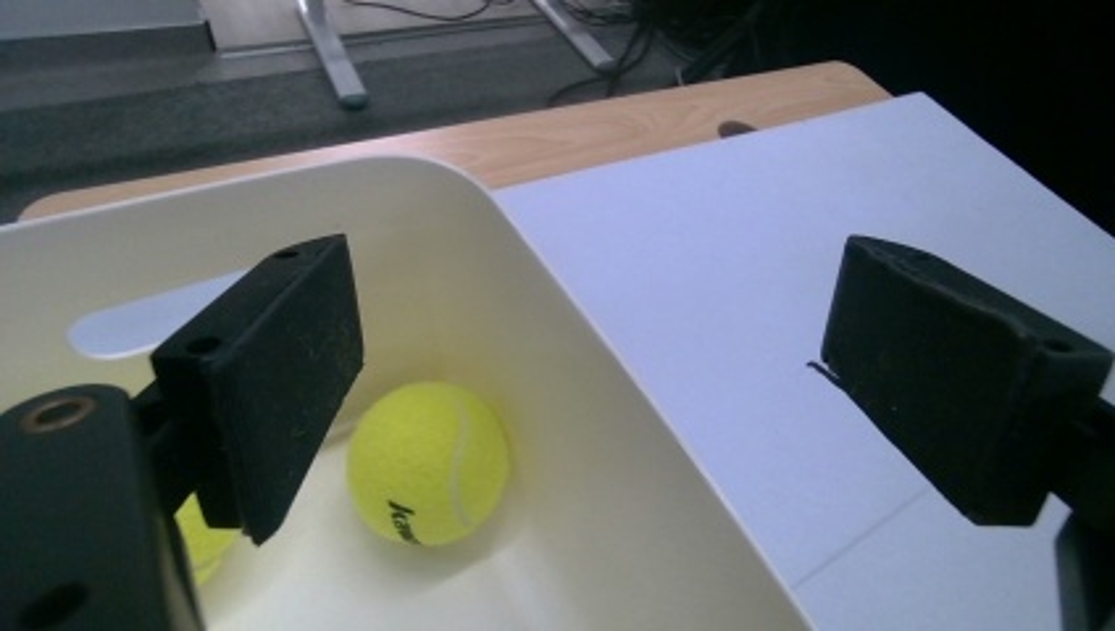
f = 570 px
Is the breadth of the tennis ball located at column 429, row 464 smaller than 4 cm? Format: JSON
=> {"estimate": false}
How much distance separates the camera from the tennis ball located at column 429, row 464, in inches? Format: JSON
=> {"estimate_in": 9}
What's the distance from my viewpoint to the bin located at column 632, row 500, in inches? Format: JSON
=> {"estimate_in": 7}
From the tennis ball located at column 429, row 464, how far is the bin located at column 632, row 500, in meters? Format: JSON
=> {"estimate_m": 0.09}
